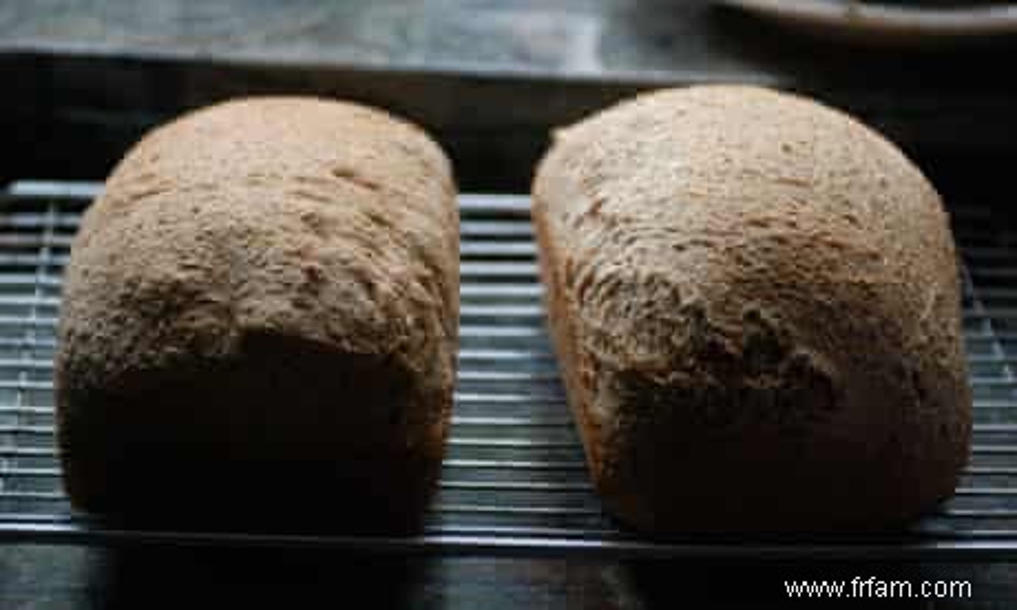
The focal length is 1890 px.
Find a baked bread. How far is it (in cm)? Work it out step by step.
Position in the image: (755, 317)
Opposite edges: (609, 109), (896, 524)
Apparent size = sqrt((896 - 609)^2 + (524 - 109)^2) = 505 px
True size: about 16.0 cm
Distance = focal length * true size / apparent size = 1890 * 16.0 / 505 = 59.9 cm
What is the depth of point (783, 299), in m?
0.589
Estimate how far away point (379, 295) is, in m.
0.597
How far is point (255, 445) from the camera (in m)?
0.579
